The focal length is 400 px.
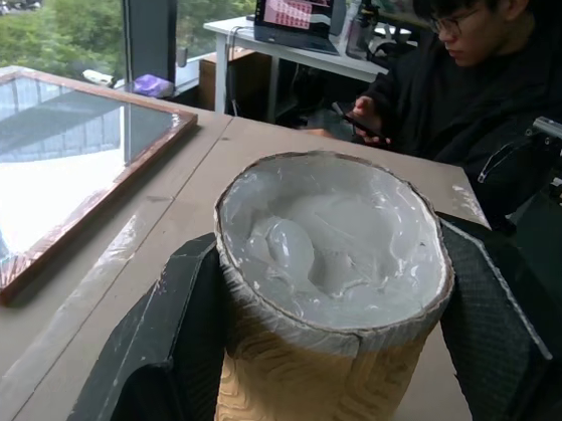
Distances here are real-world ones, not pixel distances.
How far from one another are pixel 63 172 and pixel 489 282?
1.529 feet

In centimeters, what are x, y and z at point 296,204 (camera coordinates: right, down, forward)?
(0.4, -0.2, 10.2)

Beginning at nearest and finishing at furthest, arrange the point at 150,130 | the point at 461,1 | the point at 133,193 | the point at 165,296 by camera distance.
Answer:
the point at 165,296
the point at 133,193
the point at 150,130
the point at 461,1

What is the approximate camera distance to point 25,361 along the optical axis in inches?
10.53

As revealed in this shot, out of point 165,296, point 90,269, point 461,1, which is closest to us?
point 165,296

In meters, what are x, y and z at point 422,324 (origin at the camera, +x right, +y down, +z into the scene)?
(0.027, 0.022, 0.075)

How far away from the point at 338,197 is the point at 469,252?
0.04 meters

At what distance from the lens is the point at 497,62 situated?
811mm

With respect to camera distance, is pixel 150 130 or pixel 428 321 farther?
pixel 150 130

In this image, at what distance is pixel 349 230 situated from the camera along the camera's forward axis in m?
0.10

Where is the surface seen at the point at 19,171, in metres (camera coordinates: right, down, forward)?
(-0.279, -0.042, 0.427)

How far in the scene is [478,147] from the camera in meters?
0.79

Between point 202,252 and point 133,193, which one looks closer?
point 202,252

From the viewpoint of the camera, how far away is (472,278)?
7.4 centimetres

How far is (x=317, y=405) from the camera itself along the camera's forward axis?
0.09 meters

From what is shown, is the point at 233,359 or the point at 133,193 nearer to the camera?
the point at 233,359

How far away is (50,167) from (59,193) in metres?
0.05

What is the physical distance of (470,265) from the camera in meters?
0.08

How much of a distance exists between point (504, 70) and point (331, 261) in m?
0.90

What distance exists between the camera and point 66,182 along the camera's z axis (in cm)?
42.5

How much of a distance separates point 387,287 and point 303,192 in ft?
0.12

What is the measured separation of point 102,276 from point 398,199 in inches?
12.05

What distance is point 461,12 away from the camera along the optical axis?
2.512 ft
